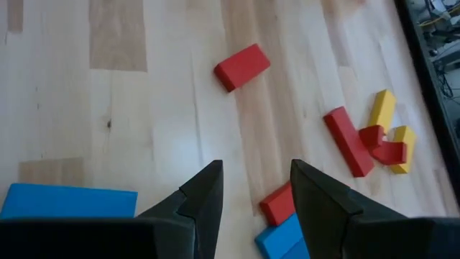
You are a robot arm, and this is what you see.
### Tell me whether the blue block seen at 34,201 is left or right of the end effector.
Left

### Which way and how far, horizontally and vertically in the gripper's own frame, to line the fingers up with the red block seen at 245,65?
Right: 2 mm, then up: 34 mm

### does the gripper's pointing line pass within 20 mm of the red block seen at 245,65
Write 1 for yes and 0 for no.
0

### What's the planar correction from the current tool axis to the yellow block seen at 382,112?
Right: 207 mm, then down: 38 mm

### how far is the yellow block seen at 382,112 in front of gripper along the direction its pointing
232 mm

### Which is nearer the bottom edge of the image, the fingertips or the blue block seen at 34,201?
The blue block seen at 34,201

